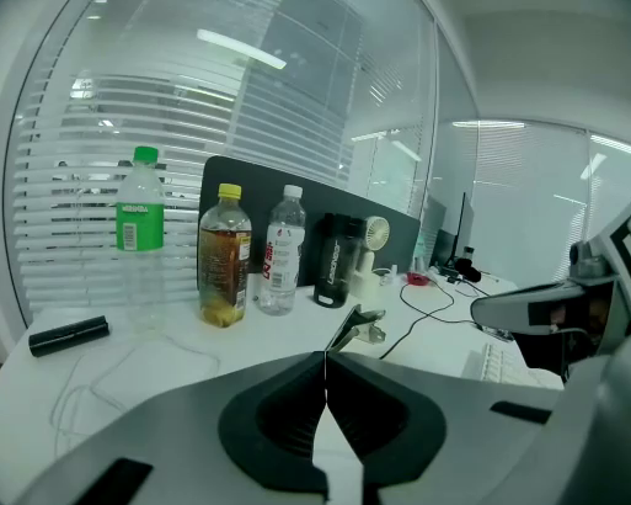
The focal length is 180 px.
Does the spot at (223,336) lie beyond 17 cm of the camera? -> yep
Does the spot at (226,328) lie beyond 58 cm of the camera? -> nope
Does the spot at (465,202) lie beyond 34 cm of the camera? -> yep
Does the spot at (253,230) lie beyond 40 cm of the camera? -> nope
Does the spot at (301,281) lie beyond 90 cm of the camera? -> nope
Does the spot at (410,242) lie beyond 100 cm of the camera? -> nope
